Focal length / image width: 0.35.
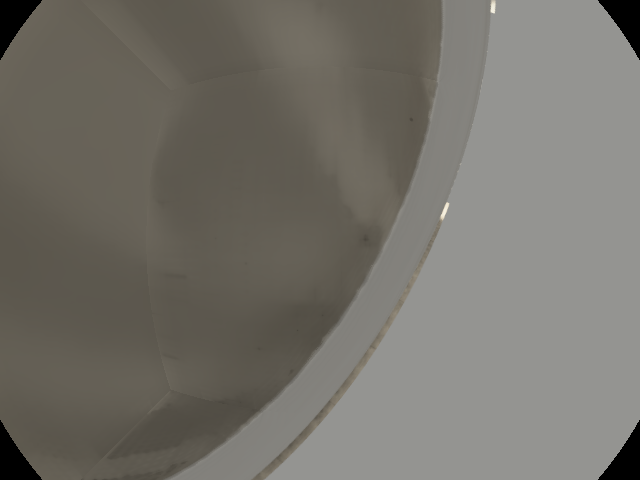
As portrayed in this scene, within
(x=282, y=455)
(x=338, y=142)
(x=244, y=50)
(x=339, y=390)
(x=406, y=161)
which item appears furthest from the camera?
(x=339, y=390)

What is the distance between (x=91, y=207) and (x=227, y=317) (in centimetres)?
9.6

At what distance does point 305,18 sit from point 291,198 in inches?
3.70

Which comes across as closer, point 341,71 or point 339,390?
point 341,71

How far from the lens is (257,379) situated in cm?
20.0

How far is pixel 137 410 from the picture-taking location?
72 millimetres

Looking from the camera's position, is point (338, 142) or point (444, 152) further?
point (338, 142)

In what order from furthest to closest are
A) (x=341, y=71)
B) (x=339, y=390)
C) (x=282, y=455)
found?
(x=339, y=390) → (x=282, y=455) → (x=341, y=71)

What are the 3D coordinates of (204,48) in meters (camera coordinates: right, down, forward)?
(-0.036, -0.060, 0.044)

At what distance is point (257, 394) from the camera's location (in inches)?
8.80

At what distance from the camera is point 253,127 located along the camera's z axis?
77 millimetres

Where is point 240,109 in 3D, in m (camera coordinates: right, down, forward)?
(-0.029, -0.048, 0.068)

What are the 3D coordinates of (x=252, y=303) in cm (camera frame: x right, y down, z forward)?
(-4.3, 4.1, 13.3)

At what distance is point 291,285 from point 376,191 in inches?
5.35

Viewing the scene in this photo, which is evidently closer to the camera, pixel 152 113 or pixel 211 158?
pixel 152 113

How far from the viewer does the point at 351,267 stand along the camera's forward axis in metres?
0.280

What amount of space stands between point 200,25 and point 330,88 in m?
0.076

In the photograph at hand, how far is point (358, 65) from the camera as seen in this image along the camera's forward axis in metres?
0.105

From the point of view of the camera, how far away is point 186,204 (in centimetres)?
6.9

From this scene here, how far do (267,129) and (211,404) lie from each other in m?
0.215

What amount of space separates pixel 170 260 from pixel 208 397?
14.1 centimetres

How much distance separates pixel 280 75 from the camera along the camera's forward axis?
7.2 cm

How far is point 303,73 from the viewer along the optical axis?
80 mm
